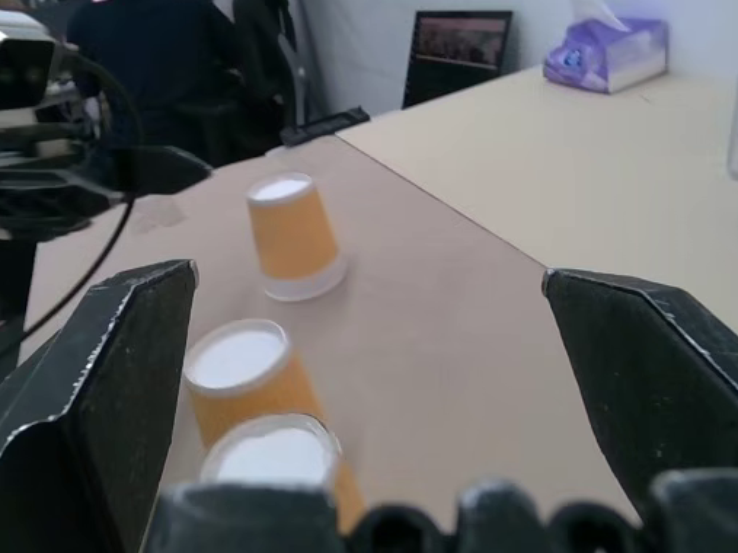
**Question:** Can the camera see the table right now? Answer yes or no.
**Answer:** Yes

